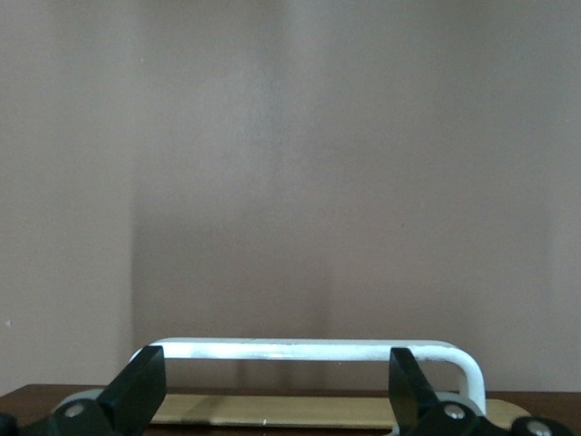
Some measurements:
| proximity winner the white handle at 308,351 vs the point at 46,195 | the white handle at 308,351 |
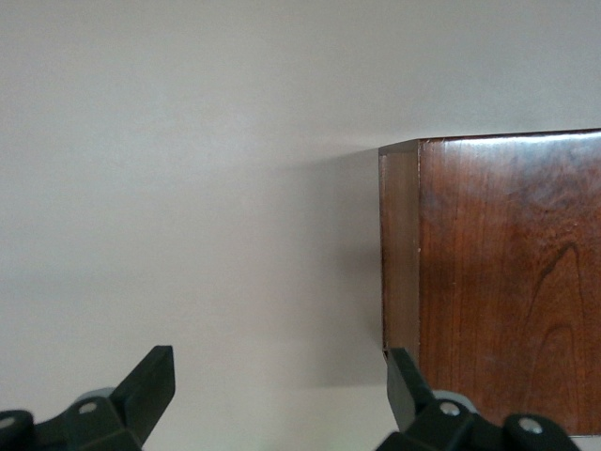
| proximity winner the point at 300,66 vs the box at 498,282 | the box at 498,282 |
